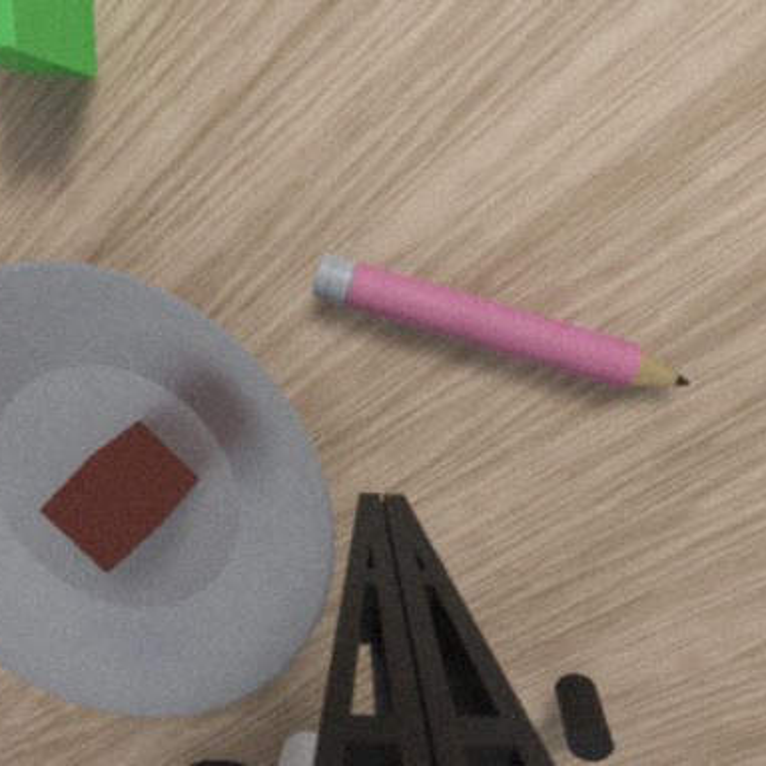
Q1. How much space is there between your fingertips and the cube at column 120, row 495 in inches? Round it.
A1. ~5 inches

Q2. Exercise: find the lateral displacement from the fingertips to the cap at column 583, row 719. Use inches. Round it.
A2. right 4 inches

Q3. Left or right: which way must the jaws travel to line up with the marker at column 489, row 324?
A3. right

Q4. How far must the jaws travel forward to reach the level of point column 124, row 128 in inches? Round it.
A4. ~6 inches

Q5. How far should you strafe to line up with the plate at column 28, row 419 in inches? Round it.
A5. left 6 inches

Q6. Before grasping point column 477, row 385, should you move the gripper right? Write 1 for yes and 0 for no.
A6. 1

